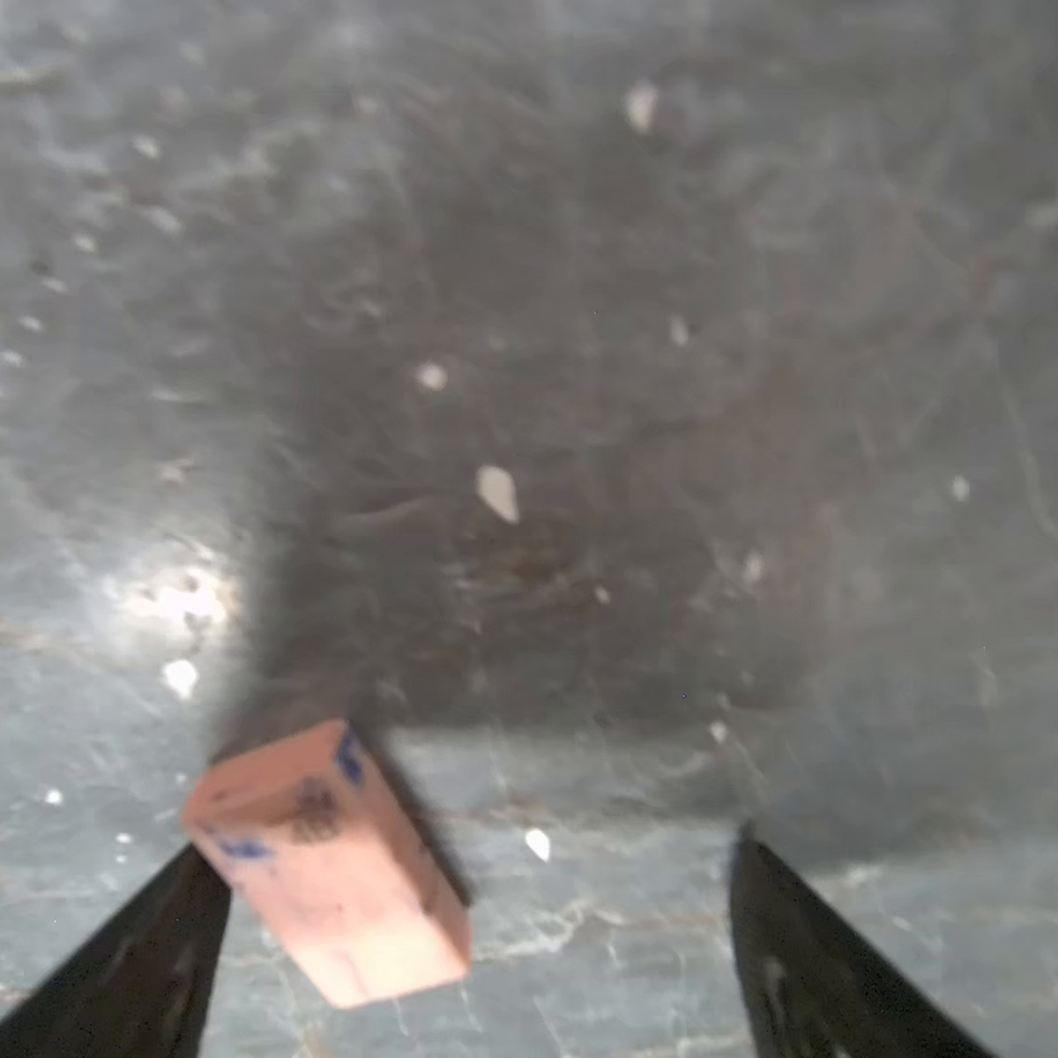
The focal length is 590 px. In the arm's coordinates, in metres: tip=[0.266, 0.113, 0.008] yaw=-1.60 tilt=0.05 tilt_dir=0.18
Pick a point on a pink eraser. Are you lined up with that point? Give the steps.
Pink eraser: pixel (329, 881)
Where the gripper would land: (491, 850)
Offset right in the picture: about -0.024 m
Offset up in the picture: about 0.005 m (measured in the arm's xy plane; from this camera angle, the point appears below the landing spot)
Picture right, in the arm's axes = (cos(yaw), sin(yaw)) = (cos(-1.60), sin(-1.60)) = (-0.029, -1.000)
Picture up, in the arm's axes = (-sin(yaw), cos(yaw)) = (1.000, -0.029)
Move = offset right * picture right + offset up * picture up = -0.024 * (-0.029, -1.000) + 0.005 * (1.000, -0.029) = (0.006, 0.024) m
New position = tip + move = (0.266, 0.113) + (0.006, 0.024) = (0.272, 0.137) m
Length of the move = sqrt(0.006^2 + 0.024^2) = 0.025 m
Lined up (within 0.02 m)? 0.025 >= 0.02, so no
